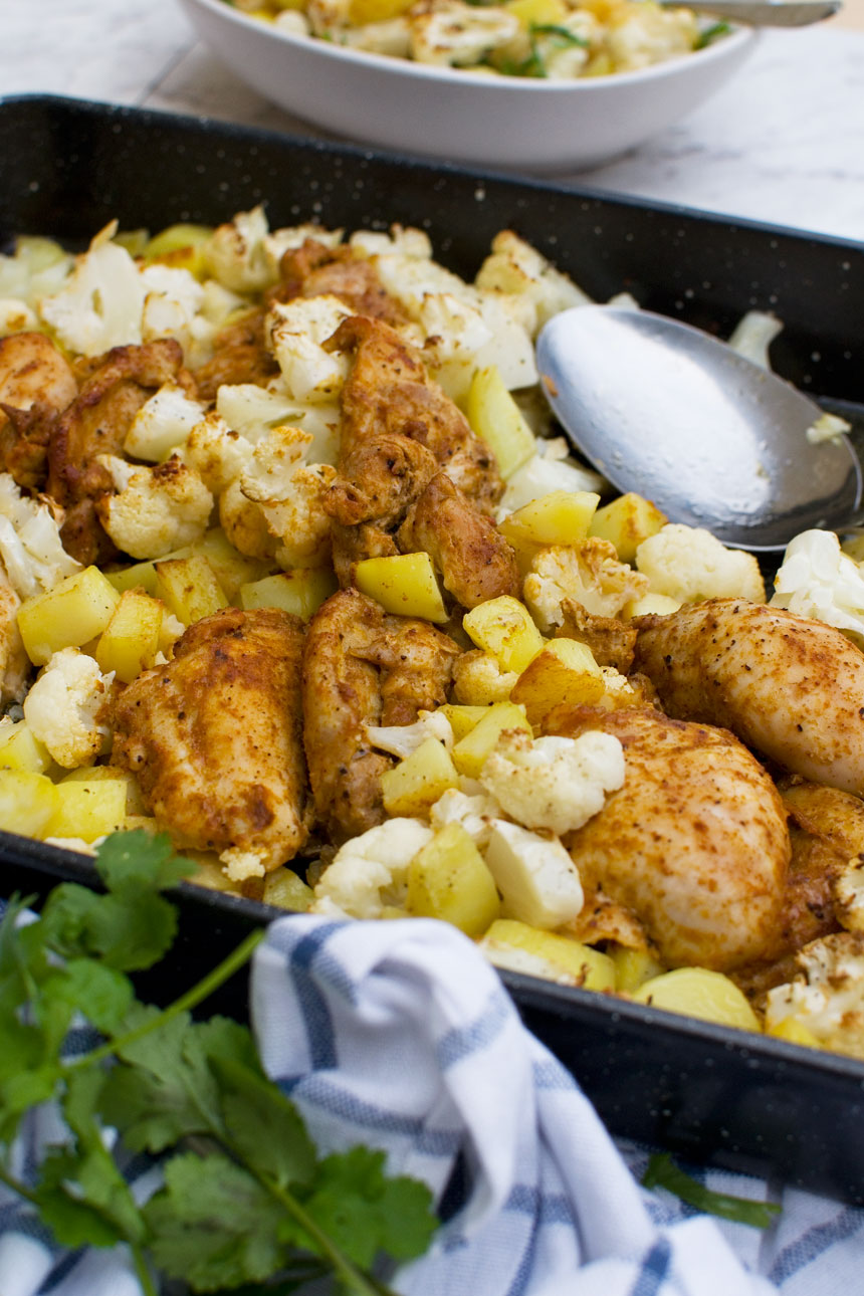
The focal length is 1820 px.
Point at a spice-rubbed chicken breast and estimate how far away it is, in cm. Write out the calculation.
Location: (223, 740)
Edges: (218, 613), (228, 875)
Size in pixels = √((228 - 218)² + (875 - 613)²) = 262 px
Real size ≈ 7.9 cm
Distance = focal length × real size / size in pixels = 1820 × 7.9 / 262 = 54.9 cm
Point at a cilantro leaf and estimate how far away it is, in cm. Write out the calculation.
Location: (371, 1208)
Edges: (317, 1175), (428, 1243)
Size in pixels = √((428 - 317)² + (1243 - 1175)²) = 130 px
Real size ≈ 3.1 cm
Distance = focal length × real size / size in pixels = 1820 × 3.1 / 130 = 43.4 cm
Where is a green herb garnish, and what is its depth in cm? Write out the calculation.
Location: (705, 1196)
Edges: (647, 1169), (773, 1223)
Size in pixels = √((773 - 647)² + (1223 - 1169)²) = 137 px
Real size ≈ 3.8 cm
Distance = focal length × real size / size in pixels = 1820 × 3.8 / 137 = 50.5 cm
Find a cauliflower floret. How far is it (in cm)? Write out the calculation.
Location: (554, 778)
Edges: (480, 782), (623, 773)
Size in pixels = √((623 - 480)² + (782 - 773)²) = 143 px
Real size ≈ 4.0 cm
Distance = focal length × real size / size in pixels = 1820 × 4.0 / 143 = 50.9 cm
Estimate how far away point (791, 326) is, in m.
0.752
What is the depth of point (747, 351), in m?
0.750
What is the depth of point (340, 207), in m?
0.788
